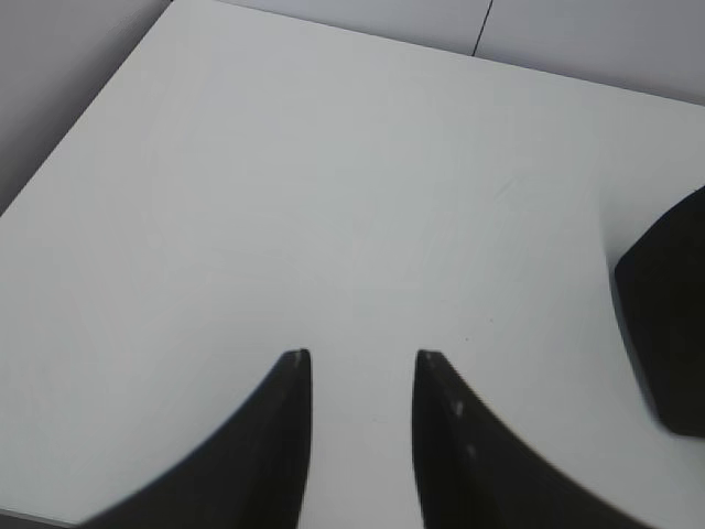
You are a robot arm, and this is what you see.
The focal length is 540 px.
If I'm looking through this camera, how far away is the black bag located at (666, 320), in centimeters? Around 34.9 centimeters.
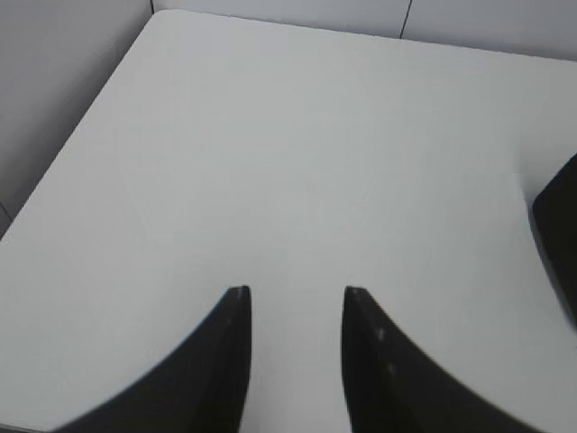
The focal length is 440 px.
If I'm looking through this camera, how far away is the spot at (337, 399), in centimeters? Around 28.1 centimeters.
